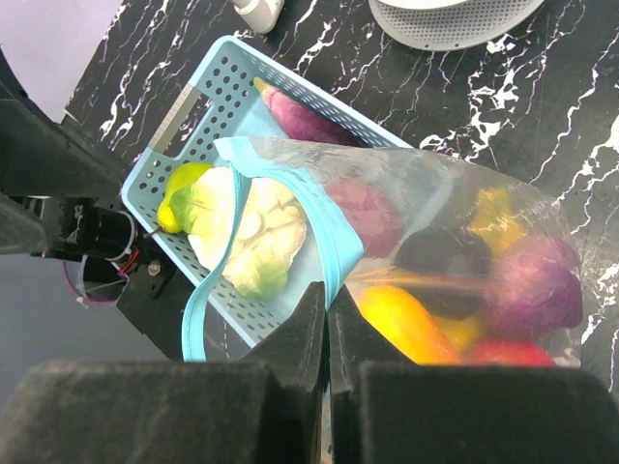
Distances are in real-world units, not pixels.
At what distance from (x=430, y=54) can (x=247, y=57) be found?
0.627 ft

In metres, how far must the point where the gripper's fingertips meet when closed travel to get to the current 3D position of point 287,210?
0.26

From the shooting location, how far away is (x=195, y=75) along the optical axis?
0.44 meters

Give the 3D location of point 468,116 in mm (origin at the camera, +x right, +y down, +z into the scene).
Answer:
(149, -108, 386)

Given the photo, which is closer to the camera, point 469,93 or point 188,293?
point 469,93

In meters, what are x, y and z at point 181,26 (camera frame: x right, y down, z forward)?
(-0.179, -0.289, 0.599)

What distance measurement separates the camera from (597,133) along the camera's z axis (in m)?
0.33

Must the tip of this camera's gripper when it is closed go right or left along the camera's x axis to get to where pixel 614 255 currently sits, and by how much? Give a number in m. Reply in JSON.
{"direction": "right", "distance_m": 0.232}

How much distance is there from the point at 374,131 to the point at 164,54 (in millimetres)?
409

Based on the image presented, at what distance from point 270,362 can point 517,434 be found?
0.184ft

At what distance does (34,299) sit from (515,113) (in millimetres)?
687

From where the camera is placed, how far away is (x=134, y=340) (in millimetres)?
530

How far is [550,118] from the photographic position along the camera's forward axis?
35.2cm

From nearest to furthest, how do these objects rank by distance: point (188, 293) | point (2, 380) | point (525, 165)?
point (525, 165) < point (188, 293) < point (2, 380)

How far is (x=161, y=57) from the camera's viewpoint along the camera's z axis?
0.61 meters

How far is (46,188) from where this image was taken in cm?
28.1

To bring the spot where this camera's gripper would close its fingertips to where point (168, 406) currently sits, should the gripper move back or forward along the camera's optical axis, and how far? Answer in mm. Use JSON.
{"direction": "back", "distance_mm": 116}

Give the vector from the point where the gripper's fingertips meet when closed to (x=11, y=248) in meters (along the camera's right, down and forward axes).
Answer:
(-0.142, -0.013, 0.048)

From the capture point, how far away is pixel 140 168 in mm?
463

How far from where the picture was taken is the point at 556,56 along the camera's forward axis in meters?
0.36

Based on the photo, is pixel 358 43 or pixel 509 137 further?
pixel 358 43

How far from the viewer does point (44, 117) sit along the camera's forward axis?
10.85 inches

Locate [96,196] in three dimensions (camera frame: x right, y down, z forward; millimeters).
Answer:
(-142, -23, 286)

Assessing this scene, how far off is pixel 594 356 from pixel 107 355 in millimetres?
538

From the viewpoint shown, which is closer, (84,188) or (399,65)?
(84,188)

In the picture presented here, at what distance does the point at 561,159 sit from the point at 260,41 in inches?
14.68

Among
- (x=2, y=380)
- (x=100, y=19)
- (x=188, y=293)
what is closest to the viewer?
(x=188, y=293)
